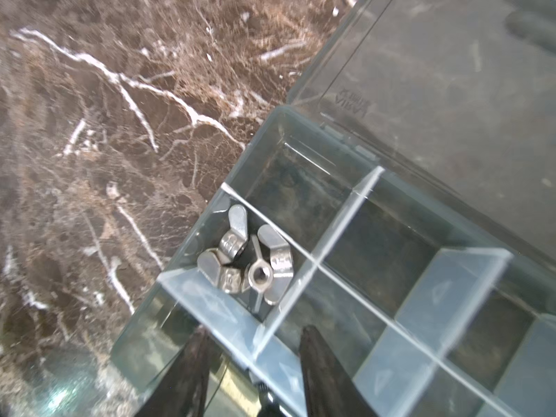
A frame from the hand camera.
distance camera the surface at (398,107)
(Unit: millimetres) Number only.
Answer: 201
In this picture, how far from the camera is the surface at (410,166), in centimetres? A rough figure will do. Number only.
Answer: 20
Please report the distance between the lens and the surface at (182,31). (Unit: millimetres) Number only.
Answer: 222
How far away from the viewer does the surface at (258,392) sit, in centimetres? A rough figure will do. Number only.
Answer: 18
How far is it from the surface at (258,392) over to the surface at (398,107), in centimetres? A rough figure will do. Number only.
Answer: 24
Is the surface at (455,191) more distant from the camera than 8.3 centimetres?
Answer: yes
